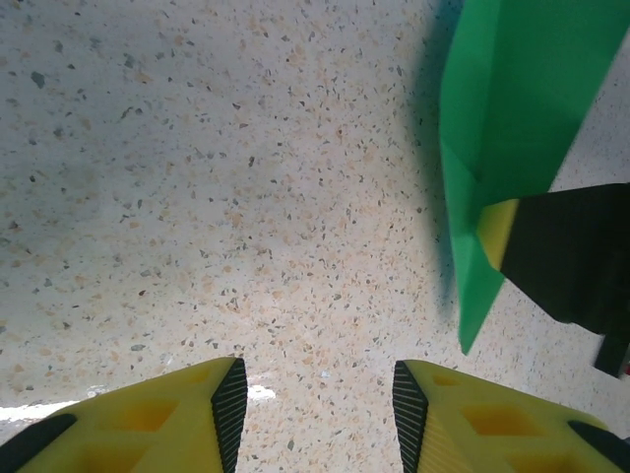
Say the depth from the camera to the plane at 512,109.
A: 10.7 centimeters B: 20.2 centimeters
B: 20.2 centimeters

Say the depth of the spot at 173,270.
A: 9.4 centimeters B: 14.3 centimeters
B: 14.3 centimeters

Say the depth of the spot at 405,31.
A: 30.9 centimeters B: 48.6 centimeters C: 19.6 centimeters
C: 19.6 centimeters

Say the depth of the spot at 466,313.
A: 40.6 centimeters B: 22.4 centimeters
B: 22.4 centimeters

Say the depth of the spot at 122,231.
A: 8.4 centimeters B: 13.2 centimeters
B: 13.2 centimeters

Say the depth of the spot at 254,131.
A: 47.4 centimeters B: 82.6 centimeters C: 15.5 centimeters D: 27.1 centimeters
C: 15.5 centimeters

